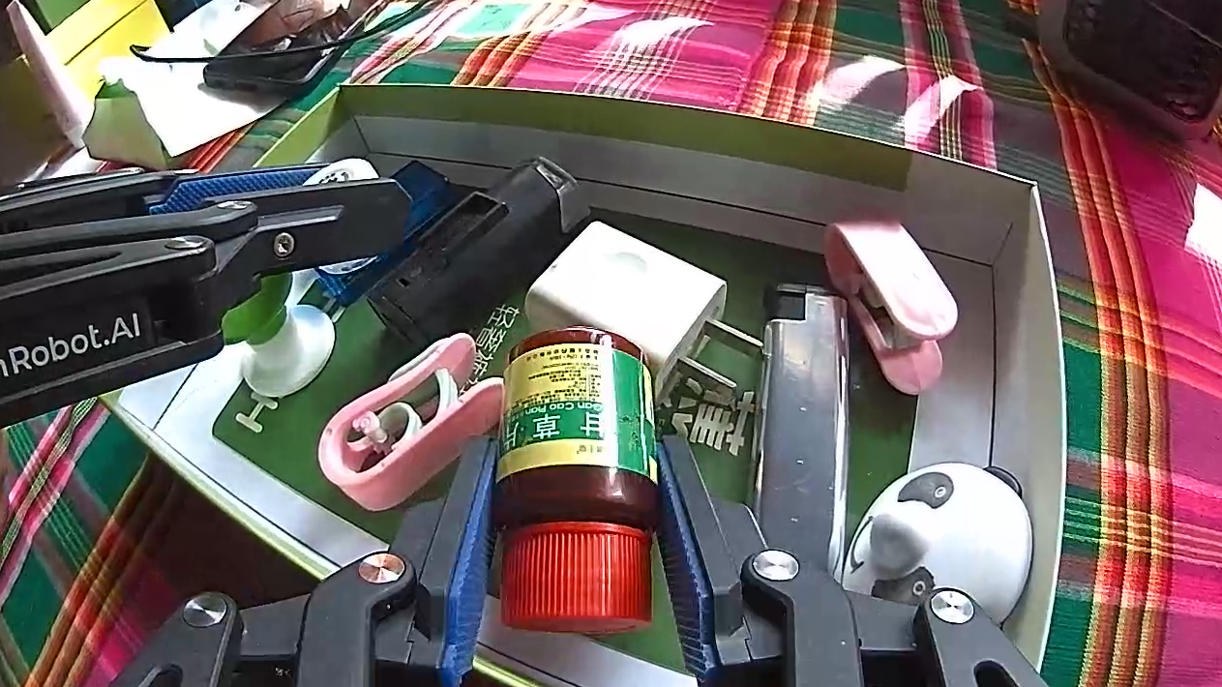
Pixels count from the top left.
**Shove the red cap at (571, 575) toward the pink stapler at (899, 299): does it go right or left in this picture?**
right

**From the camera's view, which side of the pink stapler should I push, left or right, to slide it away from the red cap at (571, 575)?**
left

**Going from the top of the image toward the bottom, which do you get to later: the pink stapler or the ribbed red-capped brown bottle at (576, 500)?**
the ribbed red-capped brown bottle

